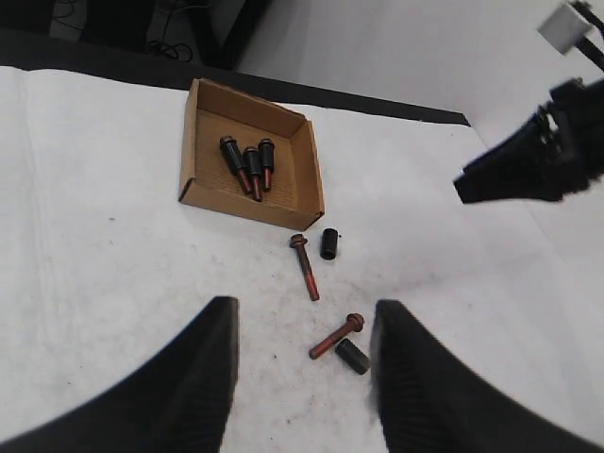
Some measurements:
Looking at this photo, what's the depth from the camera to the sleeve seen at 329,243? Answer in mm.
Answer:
524 mm
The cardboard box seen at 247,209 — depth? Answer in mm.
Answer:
489 mm
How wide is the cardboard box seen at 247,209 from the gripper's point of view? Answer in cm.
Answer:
15.9 cm
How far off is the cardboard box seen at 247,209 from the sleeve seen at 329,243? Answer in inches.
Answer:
4.1 in
